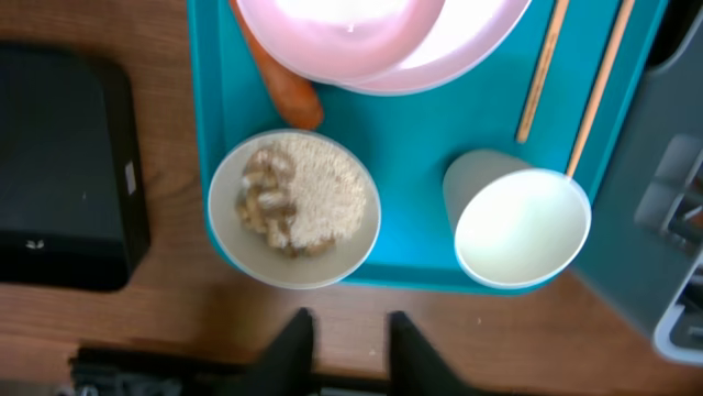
You point straight at the pale pink plate @ (341, 40) after moving 0.3 inches to the left and 2.5 inches up.
To face the carrot @ (291, 91) head-on, the hand should translate 1.5 inches to the left and 1.3 inches up.
To bring the tool in line with the large teal plastic tray @ (406, 133), nudge it right.
The axial distance from the jaws to the carrot @ (291, 91) is 6.6 inches.
